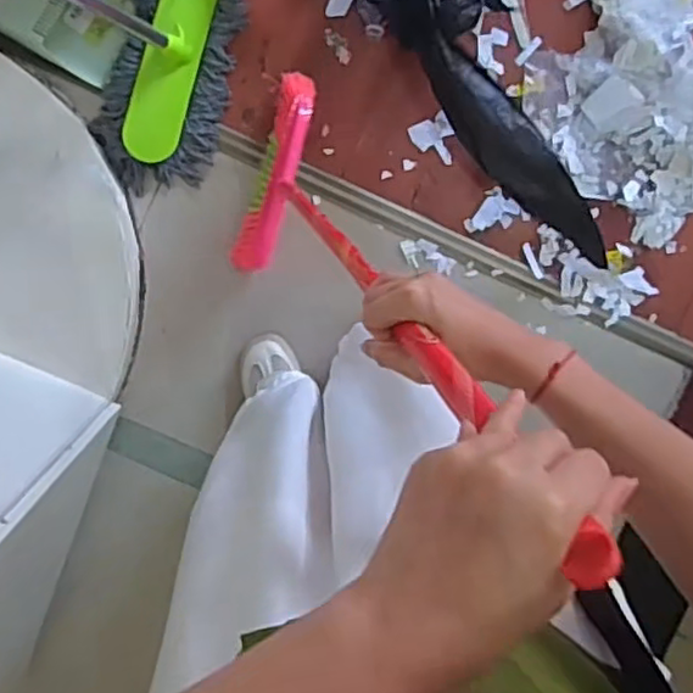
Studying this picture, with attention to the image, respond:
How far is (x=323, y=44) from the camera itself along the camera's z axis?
1199 millimetres

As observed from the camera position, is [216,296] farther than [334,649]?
Yes

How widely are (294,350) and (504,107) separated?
0.518 metres

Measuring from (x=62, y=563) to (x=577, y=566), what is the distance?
1172 millimetres

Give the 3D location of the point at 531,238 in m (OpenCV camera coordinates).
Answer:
(0.311, -0.192, 1.283)

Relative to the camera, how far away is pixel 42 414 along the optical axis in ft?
3.595

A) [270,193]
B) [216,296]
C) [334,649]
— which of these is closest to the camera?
[334,649]

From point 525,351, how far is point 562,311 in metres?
0.850

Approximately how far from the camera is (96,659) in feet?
4.437

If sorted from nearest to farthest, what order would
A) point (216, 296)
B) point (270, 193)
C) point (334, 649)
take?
point (334, 649)
point (270, 193)
point (216, 296)

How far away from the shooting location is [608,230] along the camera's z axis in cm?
127.8

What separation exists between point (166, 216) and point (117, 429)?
1.165 feet

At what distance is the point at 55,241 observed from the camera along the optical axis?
1.215 m

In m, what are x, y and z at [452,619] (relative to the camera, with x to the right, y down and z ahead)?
(0.040, 0.099, 0.317)

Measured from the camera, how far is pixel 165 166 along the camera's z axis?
1234 mm

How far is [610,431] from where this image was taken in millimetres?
472

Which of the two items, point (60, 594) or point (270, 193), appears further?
point (60, 594)

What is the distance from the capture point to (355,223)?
4.208 feet

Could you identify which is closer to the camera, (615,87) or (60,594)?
(615,87)

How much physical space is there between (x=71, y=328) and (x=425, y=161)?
627 millimetres

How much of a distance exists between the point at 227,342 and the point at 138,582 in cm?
41.1

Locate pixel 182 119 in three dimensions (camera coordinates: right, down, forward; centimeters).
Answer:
(-26.5, -37.2, 120.4)

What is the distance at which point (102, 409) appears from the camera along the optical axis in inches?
47.27
